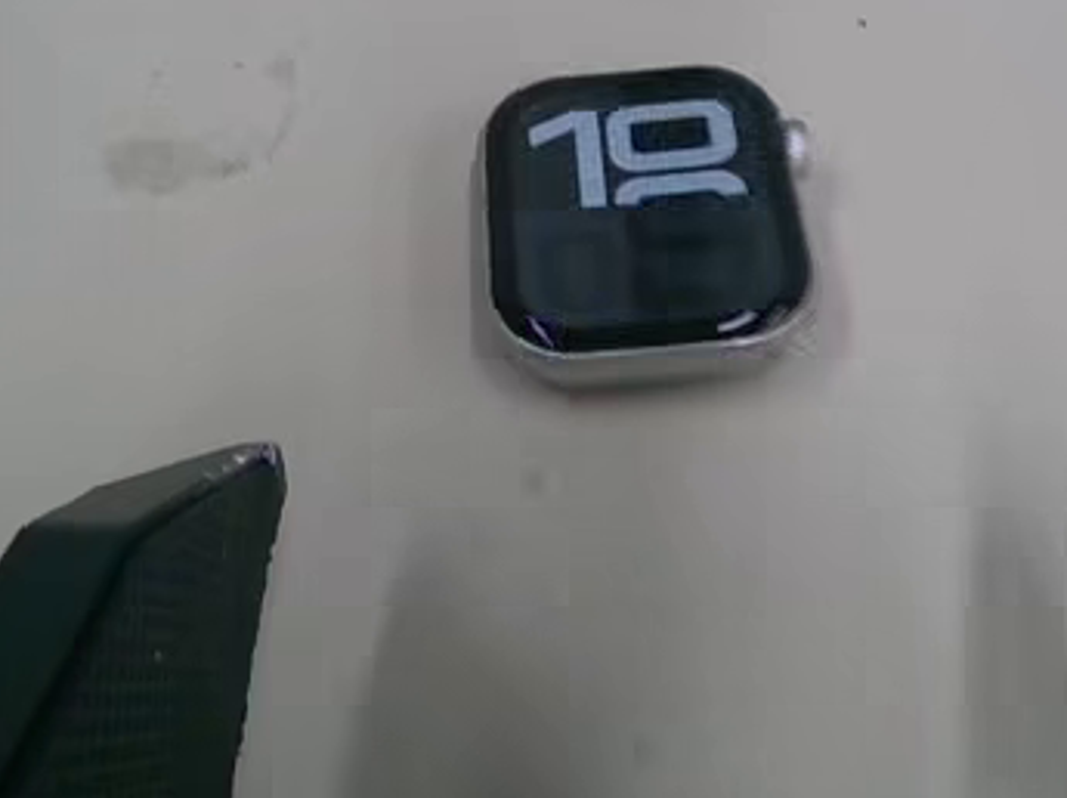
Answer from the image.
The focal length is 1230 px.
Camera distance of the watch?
Estimated at 5.2 in.

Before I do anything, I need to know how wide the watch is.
Just about 1.4 in.

